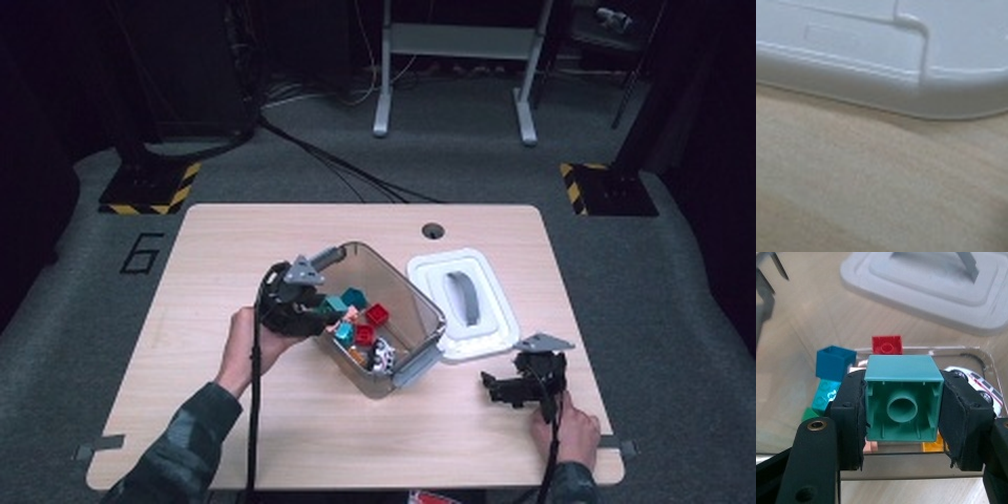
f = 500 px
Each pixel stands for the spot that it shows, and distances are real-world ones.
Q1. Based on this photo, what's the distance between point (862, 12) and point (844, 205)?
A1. 4.3 cm

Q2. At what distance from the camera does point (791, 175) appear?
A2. 10.3 cm

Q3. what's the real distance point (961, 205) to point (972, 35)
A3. 3.6 cm

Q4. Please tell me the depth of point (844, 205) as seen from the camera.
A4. 10.2 cm

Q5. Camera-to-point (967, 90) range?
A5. 10.9 cm

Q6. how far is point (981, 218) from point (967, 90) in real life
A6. 2.6 cm

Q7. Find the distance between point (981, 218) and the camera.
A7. 10.7 cm

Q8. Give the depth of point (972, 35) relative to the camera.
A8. 11.3 cm

